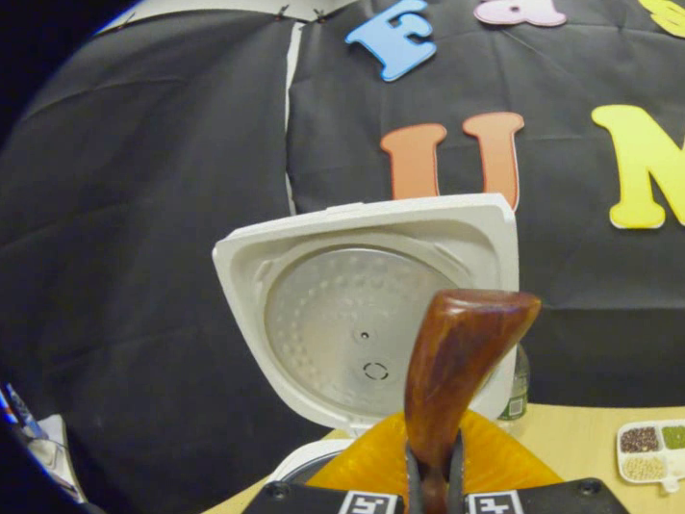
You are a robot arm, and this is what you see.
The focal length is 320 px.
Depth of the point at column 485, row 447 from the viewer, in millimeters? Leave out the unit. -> 84
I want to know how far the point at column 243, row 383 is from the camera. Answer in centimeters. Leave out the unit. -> 81.9
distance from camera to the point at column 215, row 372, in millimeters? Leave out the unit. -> 834
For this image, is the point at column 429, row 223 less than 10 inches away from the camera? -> yes
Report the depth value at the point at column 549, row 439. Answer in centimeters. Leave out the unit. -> 32.4
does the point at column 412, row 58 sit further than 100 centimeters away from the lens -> no
